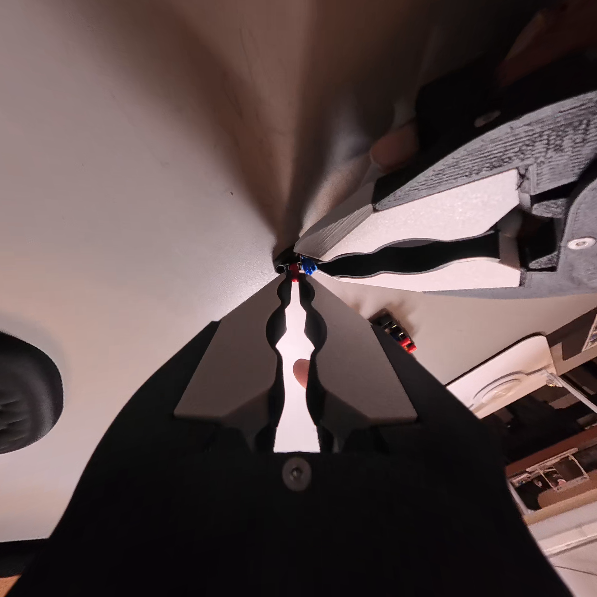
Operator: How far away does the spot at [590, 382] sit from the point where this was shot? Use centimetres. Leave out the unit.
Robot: 142.6
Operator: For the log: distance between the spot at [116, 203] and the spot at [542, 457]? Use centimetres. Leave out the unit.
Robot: 171.3
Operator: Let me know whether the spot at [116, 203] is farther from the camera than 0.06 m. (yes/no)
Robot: Yes
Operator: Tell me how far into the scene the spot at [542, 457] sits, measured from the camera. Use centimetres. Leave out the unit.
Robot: 111.6
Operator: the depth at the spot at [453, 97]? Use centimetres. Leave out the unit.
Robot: 8.6
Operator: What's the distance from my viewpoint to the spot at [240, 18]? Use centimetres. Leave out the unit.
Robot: 9.3
